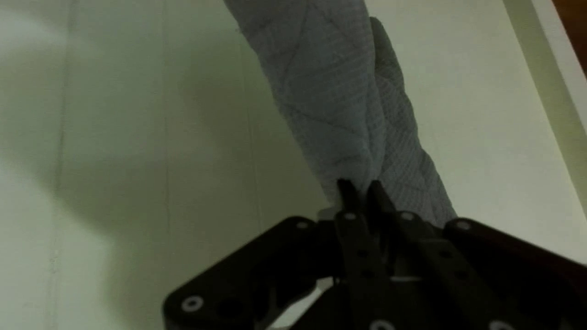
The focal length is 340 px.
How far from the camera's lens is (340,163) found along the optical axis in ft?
0.51

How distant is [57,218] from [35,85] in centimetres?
11.7

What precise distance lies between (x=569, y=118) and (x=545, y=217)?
0.18 m

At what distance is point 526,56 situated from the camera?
589 millimetres

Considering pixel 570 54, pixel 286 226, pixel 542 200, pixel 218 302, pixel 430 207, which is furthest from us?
pixel 570 54

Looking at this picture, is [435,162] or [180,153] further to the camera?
[435,162]

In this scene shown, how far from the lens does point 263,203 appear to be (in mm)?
334

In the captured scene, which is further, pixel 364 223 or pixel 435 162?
pixel 435 162

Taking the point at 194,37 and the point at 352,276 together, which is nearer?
the point at 352,276

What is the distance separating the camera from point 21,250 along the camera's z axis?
25.2cm

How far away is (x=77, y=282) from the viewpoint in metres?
0.26

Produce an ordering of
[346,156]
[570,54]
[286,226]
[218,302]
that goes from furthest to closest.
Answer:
[570,54] > [346,156] > [286,226] > [218,302]

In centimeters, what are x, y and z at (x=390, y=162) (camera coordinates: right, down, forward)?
(4.9, -0.2, 17.5)

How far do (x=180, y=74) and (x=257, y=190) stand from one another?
141mm

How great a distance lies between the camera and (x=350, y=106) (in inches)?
6.07

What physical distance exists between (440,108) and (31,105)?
466 mm

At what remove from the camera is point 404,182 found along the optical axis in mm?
175

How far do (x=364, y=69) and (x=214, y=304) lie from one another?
0.12m

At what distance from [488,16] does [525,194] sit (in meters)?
0.32

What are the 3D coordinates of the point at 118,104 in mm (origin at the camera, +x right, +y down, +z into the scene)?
(-163, -57, 309)

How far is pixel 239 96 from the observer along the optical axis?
36.0cm

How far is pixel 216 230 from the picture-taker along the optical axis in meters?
0.31

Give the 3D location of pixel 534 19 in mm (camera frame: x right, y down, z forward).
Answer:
(411, -252, 579)
